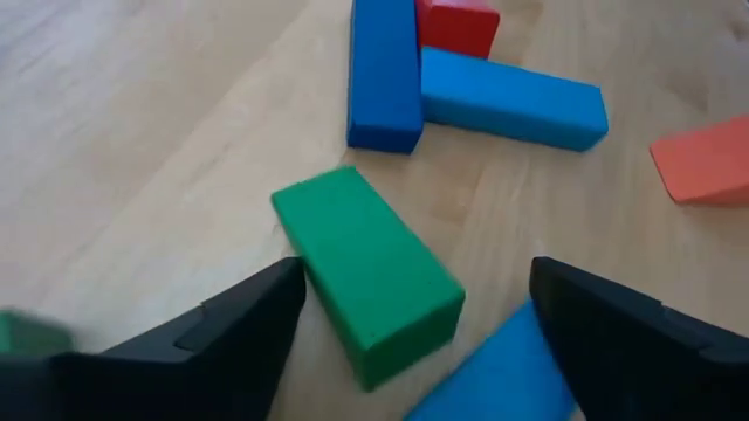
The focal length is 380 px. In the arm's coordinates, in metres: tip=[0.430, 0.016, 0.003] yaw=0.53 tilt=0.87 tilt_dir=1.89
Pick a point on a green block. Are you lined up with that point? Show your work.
Green block: at (365, 271)
Going straight down, the gripper lands at: (412, 280)
Error right in the image ≈ -0.016 m
Error up in the image ≈ -0.002 m
Image right, in the arm's axes = (cos(yaw), sin(yaw)) = (cos(0.53), sin(0.53)) = (0.863, 0.506)
Image up, in the arm's axes = (-sin(yaw), cos(yaw)) = (-0.506, 0.863)
Move = error right · image right + error up · image up = -0.016 · (0.863, 0.506) + (-0.002) · (-0.506, 0.863) = (-0.013, -0.010) m
New position = tip + move = (0.430, 0.016) + (-0.013, -0.010) = (0.417, 0.006) m
Distance to move = √((-0.013)² + (-0.010)²) = 0.016 m
Lined up (within 0.02 m)? 0.016 < 0.02, so yes
